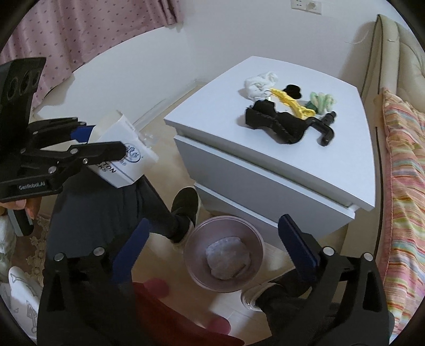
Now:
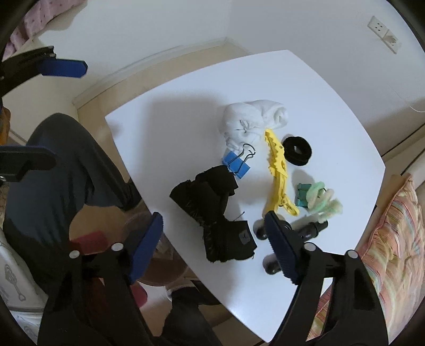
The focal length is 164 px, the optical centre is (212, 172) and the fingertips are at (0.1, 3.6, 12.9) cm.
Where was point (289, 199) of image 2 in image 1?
[304, 107]
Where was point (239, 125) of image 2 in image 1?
[256, 87]
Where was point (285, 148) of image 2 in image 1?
[285, 91]
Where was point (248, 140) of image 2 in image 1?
[265, 91]
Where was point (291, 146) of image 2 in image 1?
[288, 90]
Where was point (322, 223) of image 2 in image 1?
[332, 112]
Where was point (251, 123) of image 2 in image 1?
[261, 83]
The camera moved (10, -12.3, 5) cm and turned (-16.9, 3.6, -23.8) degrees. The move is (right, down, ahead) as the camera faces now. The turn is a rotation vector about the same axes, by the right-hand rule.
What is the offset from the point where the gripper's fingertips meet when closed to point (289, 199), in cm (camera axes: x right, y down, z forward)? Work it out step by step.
Match in image 1: (304, 107)
Lens distortion: too large to triangulate
Depth ~ 14.7 cm
Right of the camera ~ 7.6 cm
Down from the camera ~ 2.7 cm
Offset = (right, down, depth) - fingertips = (7.6, 2.7, 14.7) - (0.1, 3.6, 12.9) = (7.5, -0.9, 1.8) cm
Would the fingertips close on that exact spot? no
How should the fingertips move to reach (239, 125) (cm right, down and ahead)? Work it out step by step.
Match in image 1: (256, 87)
Lens distortion: too large to triangulate
Depth ~ 15.2 cm
Right of the camera ~ 2.6 cm
Down from the camera ~ -4.5 cm
Offset = (right, down, depth) - fingertips = (2.6, -4.5, 15.2) - (0.1, 3.6, 12.9) = (2.5, -8.1, 2.3) cm
Would the fingertips close on that exact spot? no
